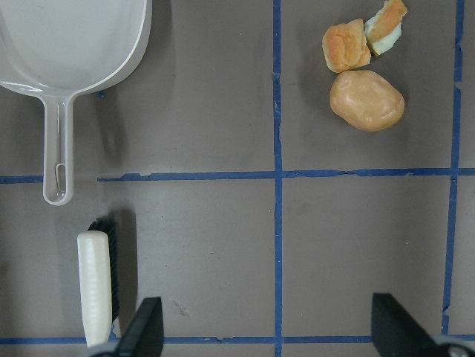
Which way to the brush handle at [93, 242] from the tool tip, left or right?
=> left
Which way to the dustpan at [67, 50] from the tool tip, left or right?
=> left
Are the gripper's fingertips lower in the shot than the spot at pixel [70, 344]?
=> no
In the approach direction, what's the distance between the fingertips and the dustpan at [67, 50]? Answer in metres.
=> 0.321
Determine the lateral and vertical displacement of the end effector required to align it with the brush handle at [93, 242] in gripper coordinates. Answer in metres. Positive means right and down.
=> -0.195, 0.051
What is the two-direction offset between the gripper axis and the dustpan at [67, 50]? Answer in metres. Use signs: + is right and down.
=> -0.242, -0.194
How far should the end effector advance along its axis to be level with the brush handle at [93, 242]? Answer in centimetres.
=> 26.6
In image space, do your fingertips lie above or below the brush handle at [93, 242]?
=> below
